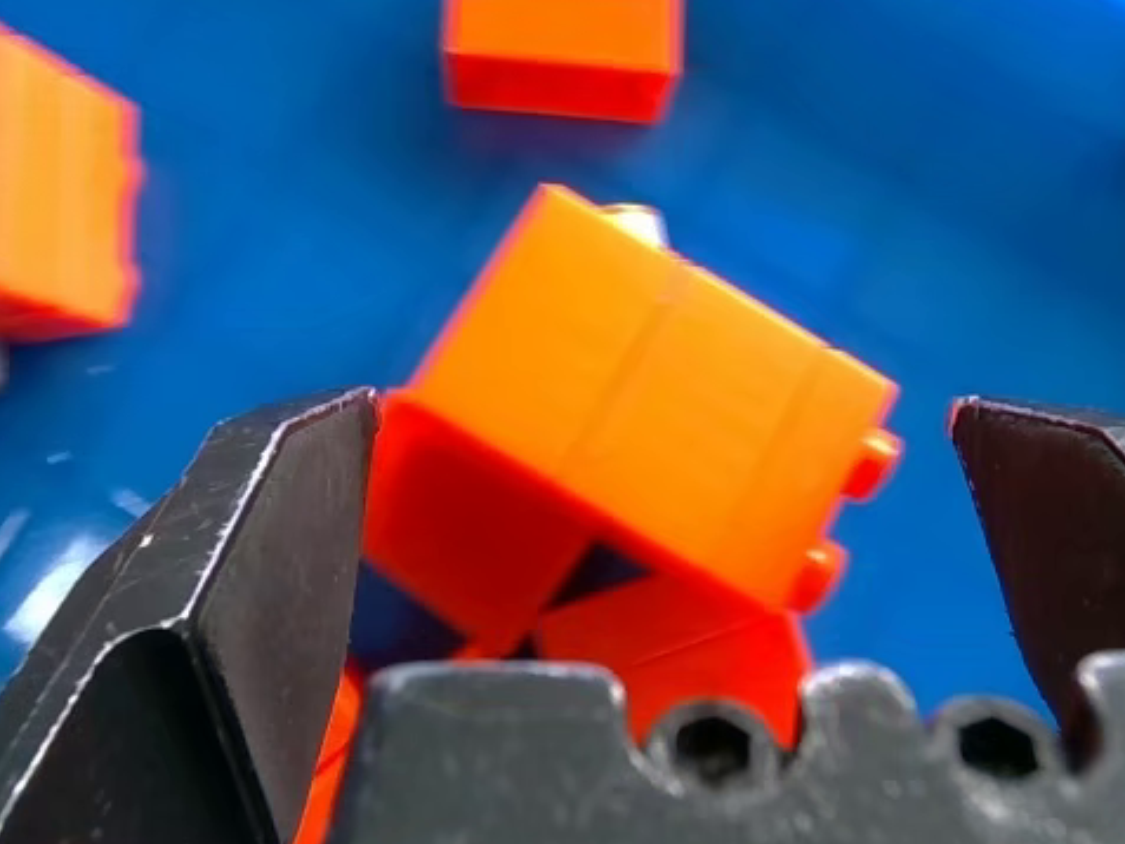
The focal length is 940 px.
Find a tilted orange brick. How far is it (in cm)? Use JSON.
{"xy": [647, 392], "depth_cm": 10.5}
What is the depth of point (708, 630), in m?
0.114
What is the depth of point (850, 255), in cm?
14.5
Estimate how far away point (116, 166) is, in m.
0.124
